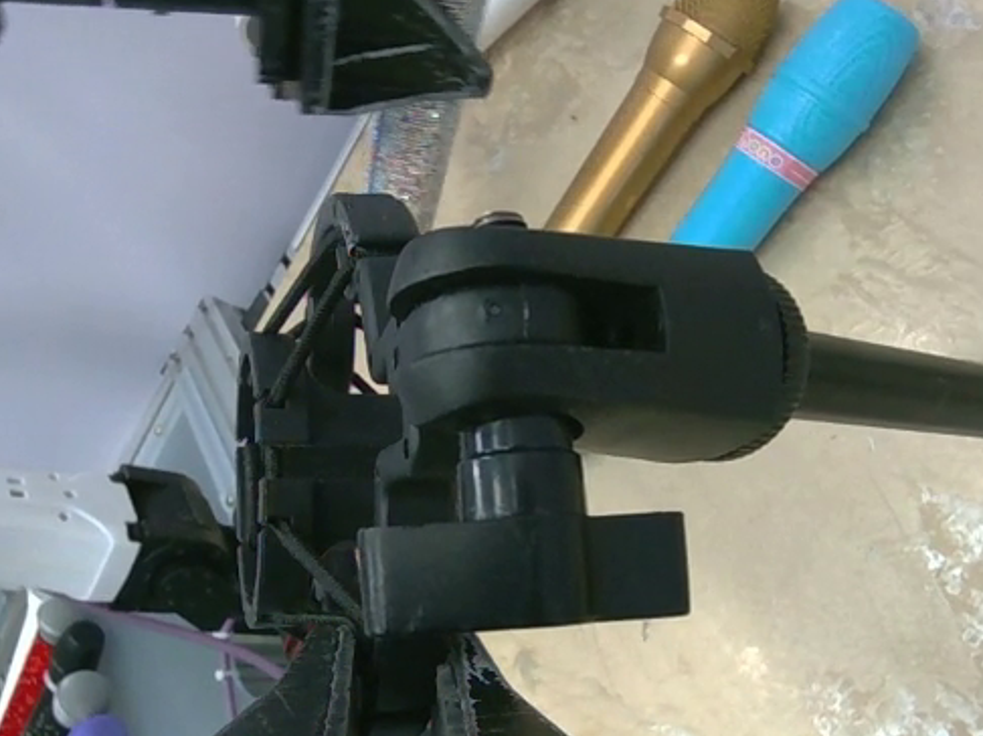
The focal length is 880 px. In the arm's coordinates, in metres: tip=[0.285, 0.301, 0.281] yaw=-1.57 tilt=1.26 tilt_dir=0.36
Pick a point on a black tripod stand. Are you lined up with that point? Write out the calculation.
Black tripod stand: pixel (613, 330)
Where the gripper would land if lowered straight down: (943, 689)
Error right in the image ≈ 0.051 m, after correcting for the viewing angle (in raw pixels, the point is left of the landing spot)
Error up in the image ≈ 0.036 m
Image right, in the arm's axes = (cos(yaw), sin(yaw)) = (cos(-1.57), sin(-1.57)) = (0.001, -1.000)
Image up, in the arm's axes = (-sin(yaw), cos(yaw)) = (1.000, 0.001)
Move = error right × image right + error up × image up = 0.051 × (0.001, -1.000) + 0.036 × (1.000, 0.001) = (0.036, -0.051) m
Target = tip + move = (0.285, 0.301) + (0.036, -0.051) = (0.321, 0.250) m
Length of the move = √(0.036² + (-0.051)²) = 0.062 m
Lined up (within 0.02 m)? 0.062 ≥ 0.02, so no
